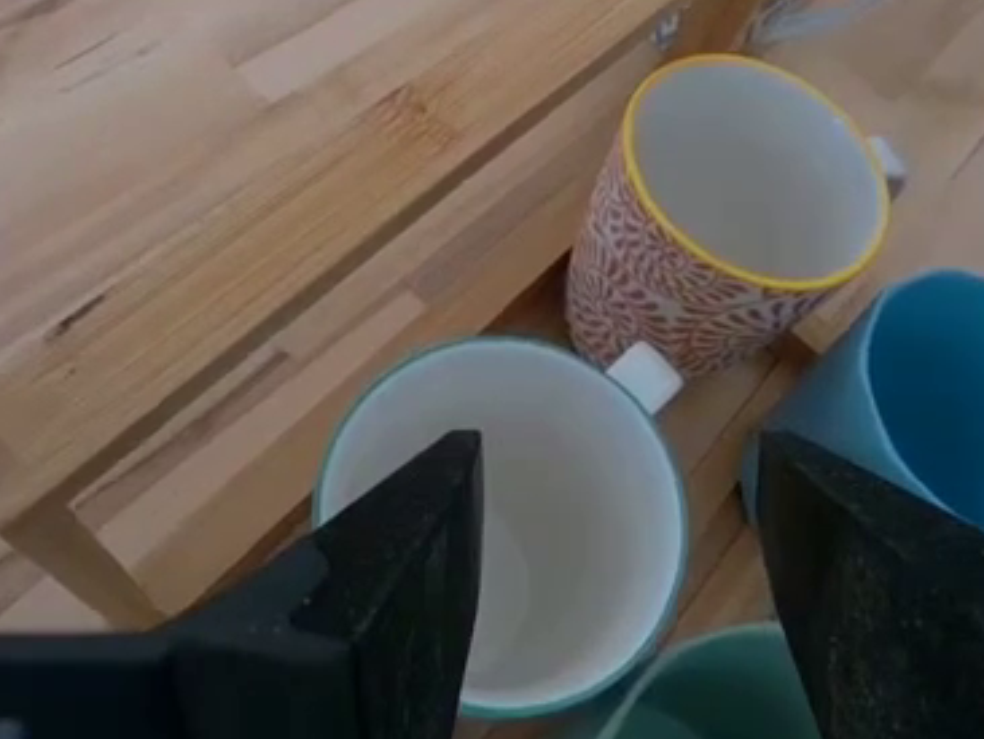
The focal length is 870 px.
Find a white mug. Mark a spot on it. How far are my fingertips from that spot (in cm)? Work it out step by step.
Where the fingertips would meet: at (635, 480), depth ≈ 11.0 cm
White mug: at (582, 476), depth ≈ 21.6 cm
Ahead = object depth − fingertip depth = 21.6 − 11.0 = 10.6 cm
Right of the fingertips ≈ -0.3 cm
Down from the fingertips ≈ 1.8 cm
Straight-line distance = √(ahead² + right² + down²) = √(10.6² + (-0.3)² + 1.8²) = 10.8 cm
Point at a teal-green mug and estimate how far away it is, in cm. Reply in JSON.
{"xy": [700, 737], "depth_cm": 27.7}
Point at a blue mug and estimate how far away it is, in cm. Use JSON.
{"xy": [958, 399], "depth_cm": 30.6}
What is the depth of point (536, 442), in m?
0.218
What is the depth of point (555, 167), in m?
0.380
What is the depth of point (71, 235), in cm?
30.8
